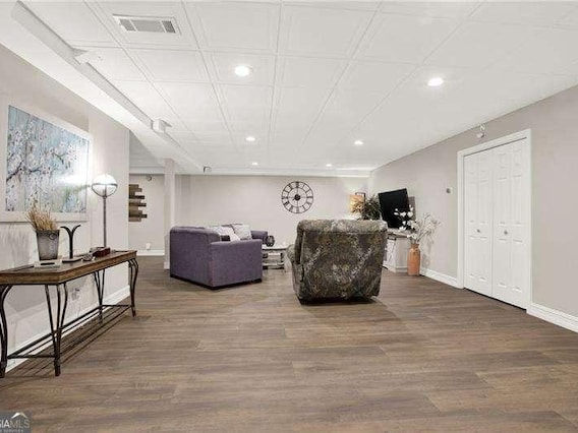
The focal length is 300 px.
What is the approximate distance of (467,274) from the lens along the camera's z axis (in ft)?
15.2

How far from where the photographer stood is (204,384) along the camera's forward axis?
6.70 ft

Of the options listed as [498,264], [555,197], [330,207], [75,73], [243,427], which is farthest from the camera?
[330,207]

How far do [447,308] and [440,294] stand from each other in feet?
2.40

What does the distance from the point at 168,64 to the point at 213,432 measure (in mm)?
2774

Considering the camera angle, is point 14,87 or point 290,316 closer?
point 14,87

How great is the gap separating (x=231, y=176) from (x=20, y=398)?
24.7ft

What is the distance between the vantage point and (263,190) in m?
9.06

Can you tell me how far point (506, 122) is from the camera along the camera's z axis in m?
3.87

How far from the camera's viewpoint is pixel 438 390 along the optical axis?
1954 mm

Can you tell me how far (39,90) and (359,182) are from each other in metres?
7.95

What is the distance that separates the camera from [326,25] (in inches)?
83.1

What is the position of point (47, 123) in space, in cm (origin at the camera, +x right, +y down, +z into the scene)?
(-207, -80, 261)

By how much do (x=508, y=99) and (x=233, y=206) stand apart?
706 cm

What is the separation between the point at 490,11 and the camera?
1953mm

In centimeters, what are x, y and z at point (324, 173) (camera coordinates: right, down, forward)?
(103, -127, 883)

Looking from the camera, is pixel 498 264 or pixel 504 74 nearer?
pixel 504 74

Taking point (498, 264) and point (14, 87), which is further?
point (498, 264)

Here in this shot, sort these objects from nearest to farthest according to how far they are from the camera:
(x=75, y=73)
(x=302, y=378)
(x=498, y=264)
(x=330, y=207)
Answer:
(x=302, y=378) → (x=75, y=73) → (x=498, y=264) → (x=330, y=207)

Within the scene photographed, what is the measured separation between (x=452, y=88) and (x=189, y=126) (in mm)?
3483

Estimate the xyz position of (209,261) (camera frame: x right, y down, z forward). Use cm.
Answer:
(-124, 70, 469)

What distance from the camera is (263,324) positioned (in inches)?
125

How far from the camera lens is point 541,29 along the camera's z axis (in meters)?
2.14
